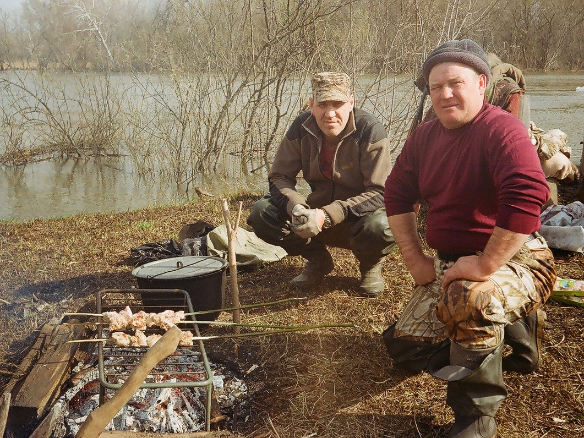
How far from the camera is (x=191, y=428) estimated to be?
2533 mm

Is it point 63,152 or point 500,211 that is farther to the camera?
point 63,152

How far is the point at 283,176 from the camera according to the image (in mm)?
4056

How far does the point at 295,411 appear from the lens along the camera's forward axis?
2697mm

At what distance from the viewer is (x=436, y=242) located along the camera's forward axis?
2.64 metres

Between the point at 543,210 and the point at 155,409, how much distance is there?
3.99 metres

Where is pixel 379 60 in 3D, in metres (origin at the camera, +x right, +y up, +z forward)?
(1.31, 2.37, 7.84)

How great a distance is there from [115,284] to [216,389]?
1.98 meters

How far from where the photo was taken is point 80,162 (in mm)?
12902

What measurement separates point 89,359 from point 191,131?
678 centimetres

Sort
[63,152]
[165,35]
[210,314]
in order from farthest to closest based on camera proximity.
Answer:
[63,152] > [165,35] > [210,314]

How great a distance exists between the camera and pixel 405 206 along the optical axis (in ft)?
9.36

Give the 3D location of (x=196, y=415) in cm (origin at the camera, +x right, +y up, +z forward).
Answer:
(-48, -98, 262)

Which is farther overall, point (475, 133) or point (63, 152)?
point (63, 152)

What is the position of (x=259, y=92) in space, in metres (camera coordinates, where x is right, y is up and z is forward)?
(-0.54, 2.10, 8.73)

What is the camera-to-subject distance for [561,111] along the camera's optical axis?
1257 centimetres

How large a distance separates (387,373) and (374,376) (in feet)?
0.24

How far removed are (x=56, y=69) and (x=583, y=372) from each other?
12176mm

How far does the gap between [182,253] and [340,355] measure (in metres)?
2.09

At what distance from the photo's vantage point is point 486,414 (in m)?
2.24

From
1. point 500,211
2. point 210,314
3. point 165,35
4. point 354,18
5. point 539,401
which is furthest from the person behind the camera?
point 165,35

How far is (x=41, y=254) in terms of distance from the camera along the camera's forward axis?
204 inches

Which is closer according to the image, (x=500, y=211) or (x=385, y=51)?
(x=500, y=211)
